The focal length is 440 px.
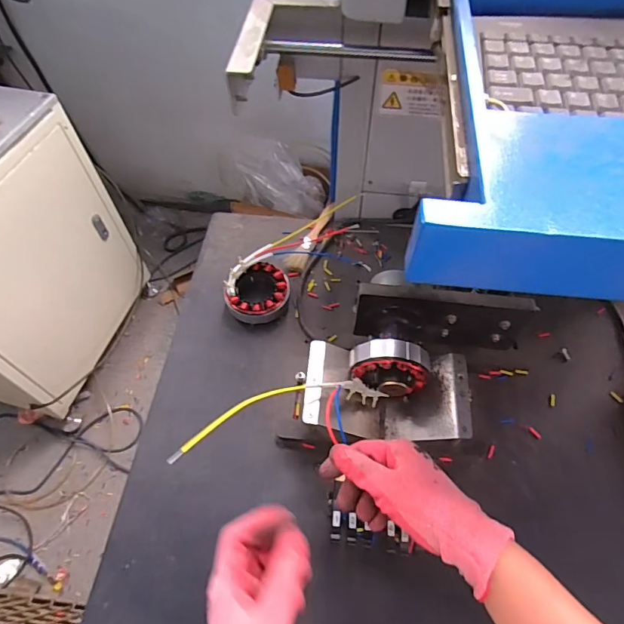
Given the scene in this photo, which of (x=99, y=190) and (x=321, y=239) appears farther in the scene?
(x=99, y=190)

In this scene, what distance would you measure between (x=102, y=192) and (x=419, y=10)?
1.05 meters

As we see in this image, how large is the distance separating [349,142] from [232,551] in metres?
0.49

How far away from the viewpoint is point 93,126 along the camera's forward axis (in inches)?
63.65

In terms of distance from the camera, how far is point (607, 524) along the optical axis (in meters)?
0.47

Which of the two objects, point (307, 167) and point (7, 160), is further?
point (307, 167)

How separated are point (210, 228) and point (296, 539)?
1.664 feet

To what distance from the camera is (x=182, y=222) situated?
1757mm

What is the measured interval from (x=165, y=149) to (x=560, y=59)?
5.499 feet

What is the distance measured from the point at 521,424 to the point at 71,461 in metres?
1.25

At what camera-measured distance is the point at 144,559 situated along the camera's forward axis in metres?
0.47

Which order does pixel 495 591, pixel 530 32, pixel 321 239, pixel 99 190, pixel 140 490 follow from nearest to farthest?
pixel 495 591 → pixel 530 32 → pixel 140 490 → pixel 321 239 → pixel 99 190

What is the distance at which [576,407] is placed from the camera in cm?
53.8

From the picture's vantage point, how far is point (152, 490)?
19.30 inches

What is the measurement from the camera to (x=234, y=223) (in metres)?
0.70

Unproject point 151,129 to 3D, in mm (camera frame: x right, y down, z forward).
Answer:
(-616, -701, 1687)

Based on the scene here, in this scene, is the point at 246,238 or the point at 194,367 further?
the point at 246,238

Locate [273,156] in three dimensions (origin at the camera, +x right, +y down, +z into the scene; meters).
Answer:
(-0.115, -0.463, 1.304)

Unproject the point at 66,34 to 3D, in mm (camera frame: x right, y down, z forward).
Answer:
(-785, -887, 1408)

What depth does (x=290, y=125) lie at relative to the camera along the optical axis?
127.8cm

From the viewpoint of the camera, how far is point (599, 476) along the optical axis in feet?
1.61

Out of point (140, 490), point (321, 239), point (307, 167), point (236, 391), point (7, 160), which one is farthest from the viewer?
point (307, 167)

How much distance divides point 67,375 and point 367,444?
1.11 metres
